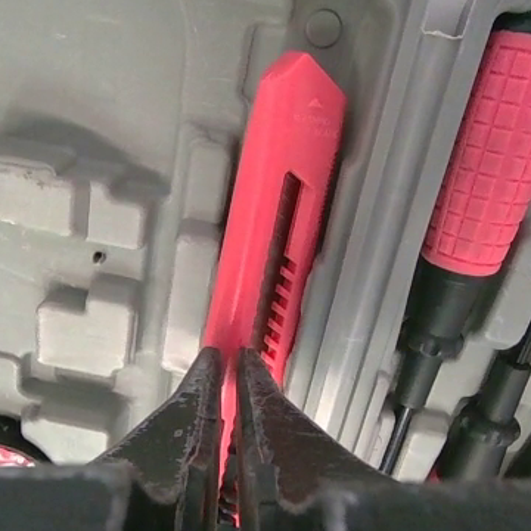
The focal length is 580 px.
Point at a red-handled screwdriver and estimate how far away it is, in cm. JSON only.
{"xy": [527, 67], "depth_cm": 11.5}
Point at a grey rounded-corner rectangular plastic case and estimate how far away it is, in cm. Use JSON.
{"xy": [58, 86], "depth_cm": 14.6}
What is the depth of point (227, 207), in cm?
15.0
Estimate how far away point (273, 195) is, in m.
0.133
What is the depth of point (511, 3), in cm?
11.3
